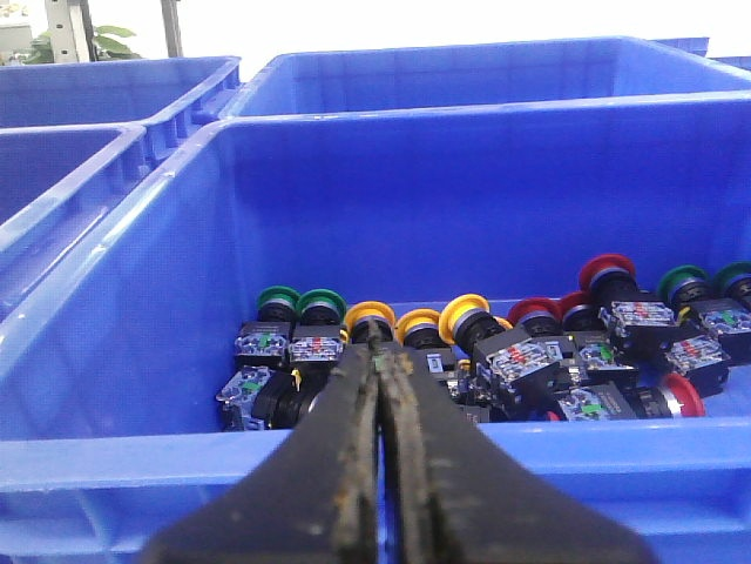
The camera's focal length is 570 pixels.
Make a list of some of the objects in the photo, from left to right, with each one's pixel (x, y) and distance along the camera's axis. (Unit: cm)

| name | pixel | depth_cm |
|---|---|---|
| blue plastic bin | [65, 172] | 42.1 |
| blue plastic bin | [112, 370] | 23.2 |
| blue plastic bin | [171, 98] | 71.3 |
| blue plastic bin | [579, 68] | 70.1 |

